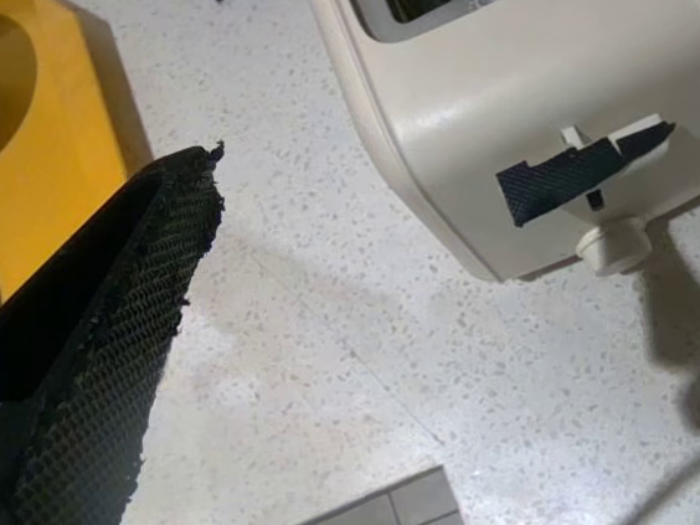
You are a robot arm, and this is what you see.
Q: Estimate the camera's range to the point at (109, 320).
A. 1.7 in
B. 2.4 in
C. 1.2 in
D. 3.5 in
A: D. 3.5 in
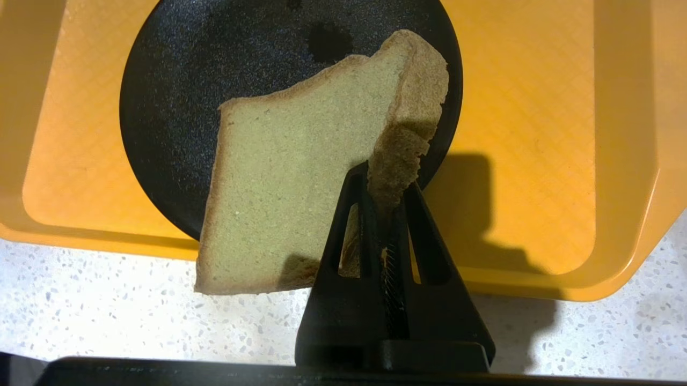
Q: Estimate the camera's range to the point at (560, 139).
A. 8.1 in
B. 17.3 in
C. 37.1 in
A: A. 8.1 in
